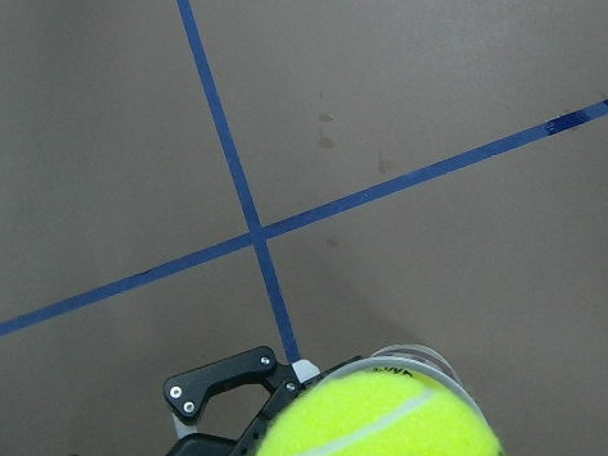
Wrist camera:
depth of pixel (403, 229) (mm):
430
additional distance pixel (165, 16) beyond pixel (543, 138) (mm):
83
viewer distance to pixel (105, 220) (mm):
484
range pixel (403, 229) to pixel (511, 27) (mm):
174
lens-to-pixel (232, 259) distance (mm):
456
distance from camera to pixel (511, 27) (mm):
433
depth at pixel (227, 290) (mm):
453
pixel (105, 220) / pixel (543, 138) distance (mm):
344
